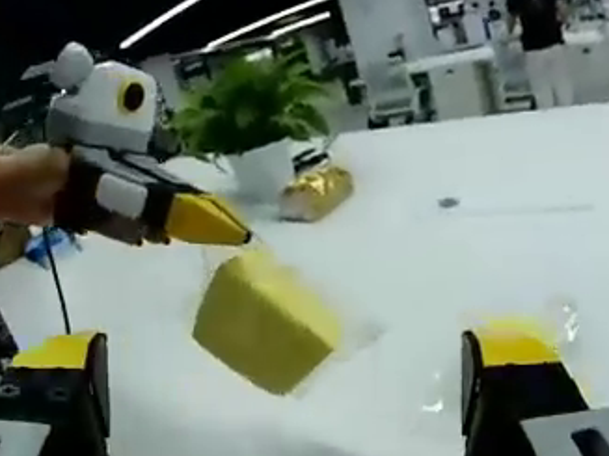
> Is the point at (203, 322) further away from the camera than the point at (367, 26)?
No
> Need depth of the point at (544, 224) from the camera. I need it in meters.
0.471 m
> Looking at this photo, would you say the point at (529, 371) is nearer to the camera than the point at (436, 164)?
Yes
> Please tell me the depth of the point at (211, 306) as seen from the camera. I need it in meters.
0.246 m
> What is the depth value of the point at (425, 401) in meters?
0.302 m
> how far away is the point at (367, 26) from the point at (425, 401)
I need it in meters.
5.558 m
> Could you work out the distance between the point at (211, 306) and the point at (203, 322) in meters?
0.016 m
